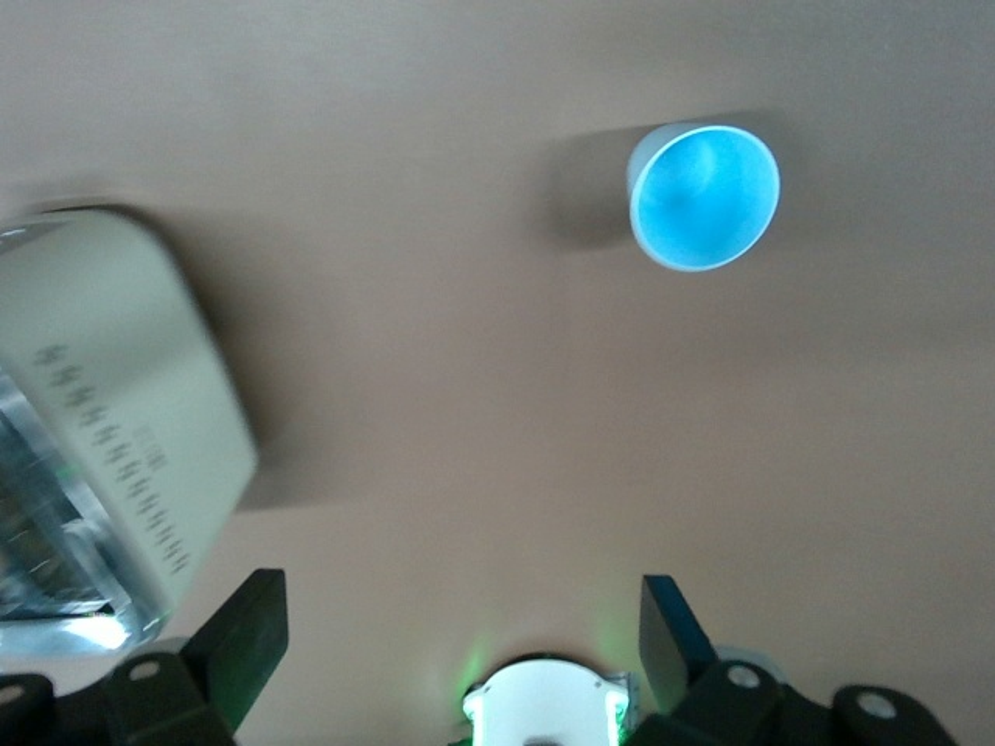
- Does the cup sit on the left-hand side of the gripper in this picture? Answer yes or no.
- no
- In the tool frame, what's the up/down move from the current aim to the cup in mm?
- Offset is 168mm up.
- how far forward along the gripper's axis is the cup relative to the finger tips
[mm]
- Looks like 226mm.
